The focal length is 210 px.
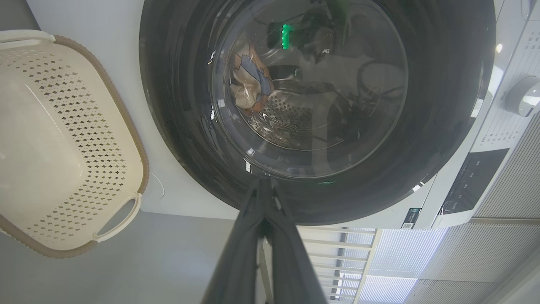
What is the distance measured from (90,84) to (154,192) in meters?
0.262

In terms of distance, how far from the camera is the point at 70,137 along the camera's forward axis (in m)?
0.372

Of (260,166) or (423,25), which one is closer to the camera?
(423,25)

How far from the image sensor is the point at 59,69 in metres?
0.294

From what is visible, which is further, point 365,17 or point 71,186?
point 71,186

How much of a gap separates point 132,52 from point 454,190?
1.917ft

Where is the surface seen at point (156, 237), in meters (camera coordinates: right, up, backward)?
(-0.333, -0.263, -0.586)

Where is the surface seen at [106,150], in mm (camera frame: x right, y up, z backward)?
(-321, -8, -389)

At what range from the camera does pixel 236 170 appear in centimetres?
36.3

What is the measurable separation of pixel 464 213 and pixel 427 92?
300 millimetres

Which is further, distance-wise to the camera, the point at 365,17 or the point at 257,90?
the point at 257,90

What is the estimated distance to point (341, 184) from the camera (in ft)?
1.158

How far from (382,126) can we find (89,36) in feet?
1.547

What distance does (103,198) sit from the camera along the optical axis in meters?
0.373

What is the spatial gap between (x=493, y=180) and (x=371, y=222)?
223mm

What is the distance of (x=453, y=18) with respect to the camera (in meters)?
0.211

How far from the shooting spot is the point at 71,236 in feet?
0.984

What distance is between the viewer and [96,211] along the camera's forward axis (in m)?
0.350

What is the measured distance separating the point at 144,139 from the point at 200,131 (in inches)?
5.79

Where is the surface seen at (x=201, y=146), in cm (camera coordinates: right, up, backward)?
(-11.3, 0.1, -33.4)

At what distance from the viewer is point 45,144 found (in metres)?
0.339
